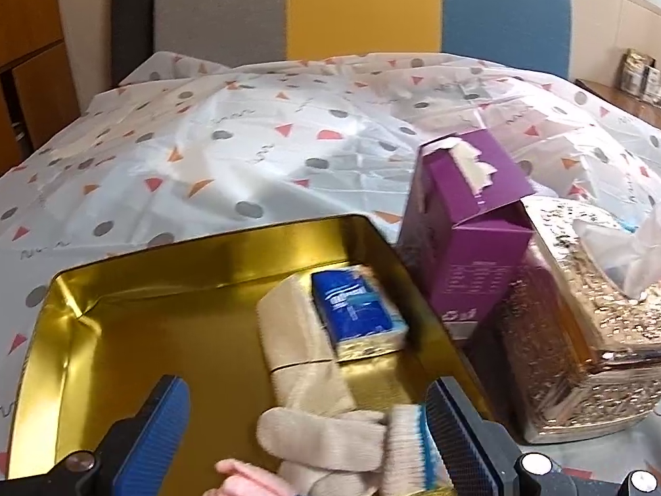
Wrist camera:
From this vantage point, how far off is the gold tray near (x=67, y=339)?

295 mm

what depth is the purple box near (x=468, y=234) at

221 mm

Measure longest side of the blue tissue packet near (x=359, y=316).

73 mm

